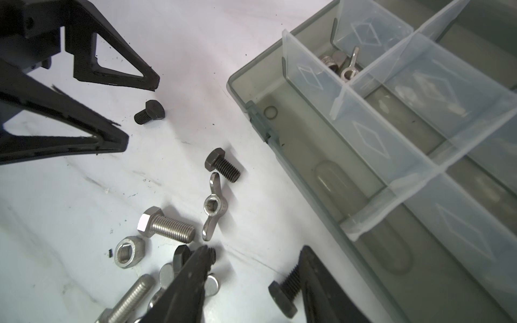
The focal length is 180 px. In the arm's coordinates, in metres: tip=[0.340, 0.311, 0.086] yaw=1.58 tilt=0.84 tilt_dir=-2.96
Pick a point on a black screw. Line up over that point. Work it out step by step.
Black screw: at (282, 293)
Going straight down, the gripper lands at: (265, 242)
Offset right in the image ≈ 0.014 m
Offset up in the image ≈ -0.031 m
Image right, in the arm's axes = (cos(yaw), sin(yaw)) = (cos(1.58), sin(1.58)) = (-0.009, 1.000)
Image up, in the arm's axes = (-sin(yaw), cos(yaw)) = (-1.000, -0.009)
Move = offset right × image right + offset up × image up = 0.014 × (-0.009, 1.000) + (-0.031) × (-1.000, -0.009) = (0.031, 0.014) m
Goal = tip + move = (0.340, 0.311) + (0.031, 0.014) = (0.371, 0.325) m
Distance to move = √(0.031² + 0.014²) = 0.034 m
Lined up before moving (within 0.02 m)? 0.034 ≥ 0.02, so no
